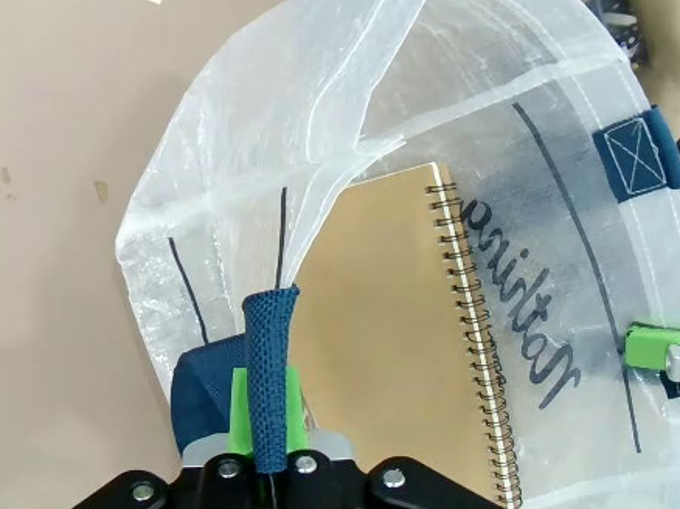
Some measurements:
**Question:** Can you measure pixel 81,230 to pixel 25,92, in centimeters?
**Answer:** Approx. 9.4 cm

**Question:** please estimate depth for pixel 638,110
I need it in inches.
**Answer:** Approx. 9.5 in

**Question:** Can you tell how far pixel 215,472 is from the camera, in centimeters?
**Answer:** Approx. 10.5 cm

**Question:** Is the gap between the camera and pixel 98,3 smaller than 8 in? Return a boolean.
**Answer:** False

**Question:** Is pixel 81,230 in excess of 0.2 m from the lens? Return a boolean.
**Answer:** True

